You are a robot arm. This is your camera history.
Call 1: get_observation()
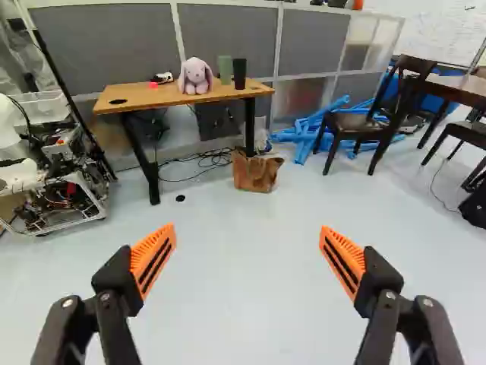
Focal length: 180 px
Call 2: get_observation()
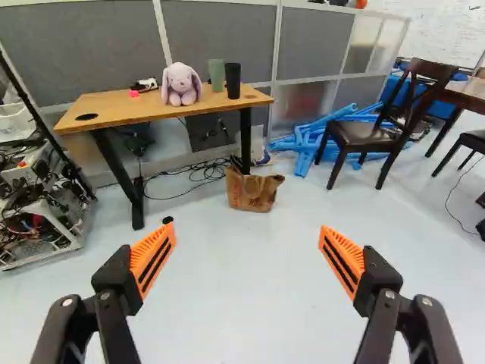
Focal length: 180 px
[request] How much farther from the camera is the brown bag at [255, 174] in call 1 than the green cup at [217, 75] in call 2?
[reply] 1.0 ft.
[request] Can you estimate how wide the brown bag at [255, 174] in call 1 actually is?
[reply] Approximately 1.1 ft.
